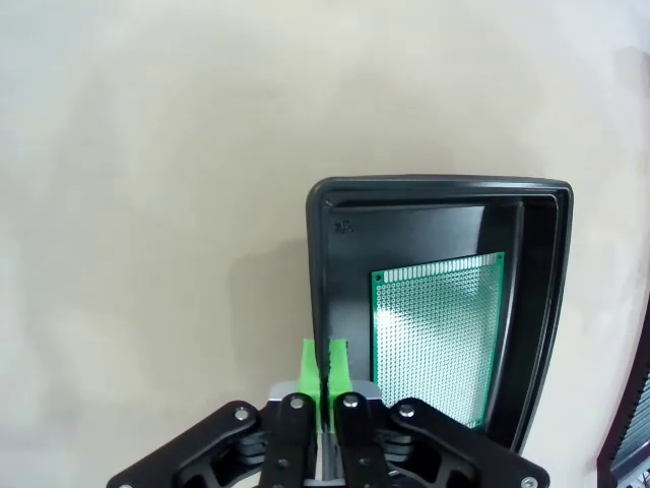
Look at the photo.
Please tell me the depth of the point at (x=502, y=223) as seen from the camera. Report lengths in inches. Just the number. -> 6.8
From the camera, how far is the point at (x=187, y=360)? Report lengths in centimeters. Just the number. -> 17.7
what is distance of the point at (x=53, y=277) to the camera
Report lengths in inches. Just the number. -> 6.1
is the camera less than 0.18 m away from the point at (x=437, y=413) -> Yep
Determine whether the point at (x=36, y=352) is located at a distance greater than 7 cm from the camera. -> Yep
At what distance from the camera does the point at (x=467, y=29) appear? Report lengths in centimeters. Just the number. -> 16.6
